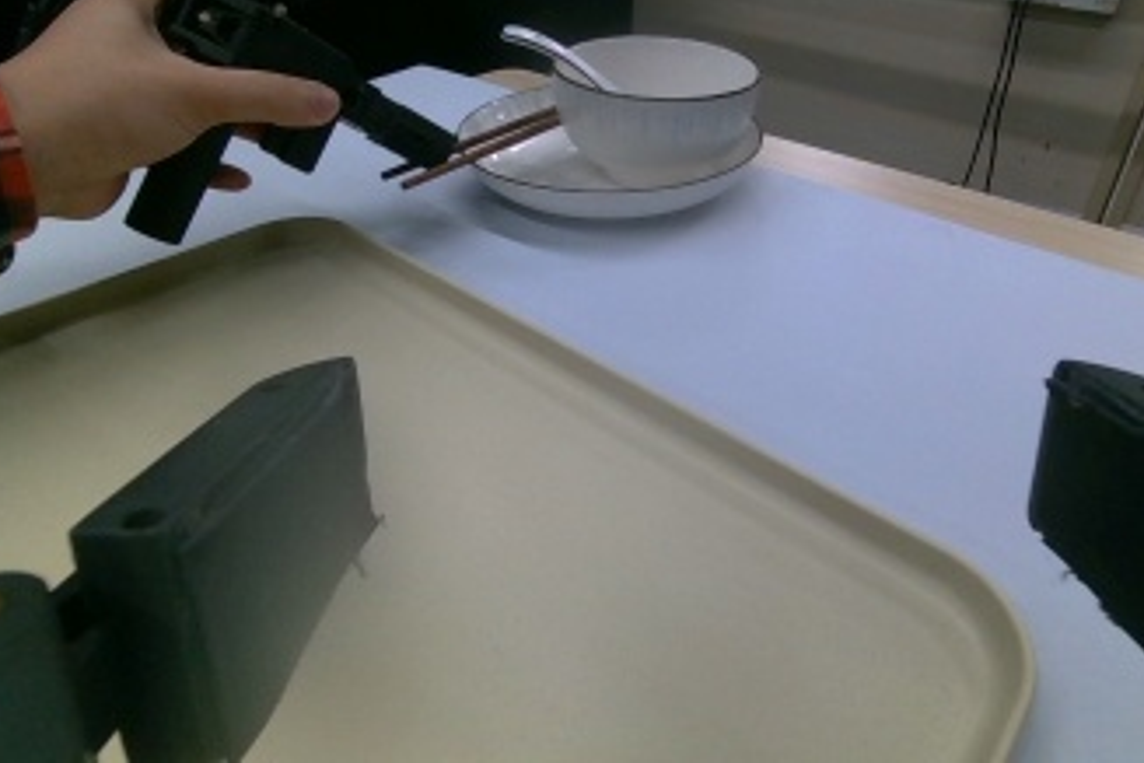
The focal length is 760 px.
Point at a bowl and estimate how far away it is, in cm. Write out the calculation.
Location: (662, 127)
Edge pixels: (561, 112), (753, 112)
Apparent span = 753 - 561 = 192 px
True span ≈ 10.2 cm
Depth = focal length × true span / apparent span = 760 × 10.2 / 192 = 40.4 cm
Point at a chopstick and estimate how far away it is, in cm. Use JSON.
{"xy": [474, 148], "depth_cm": 41.5}
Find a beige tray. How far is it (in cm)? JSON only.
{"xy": [627, 600], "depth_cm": 21.6}
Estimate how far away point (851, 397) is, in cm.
29.6
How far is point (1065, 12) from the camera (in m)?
1.29
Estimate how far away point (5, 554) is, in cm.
22.9
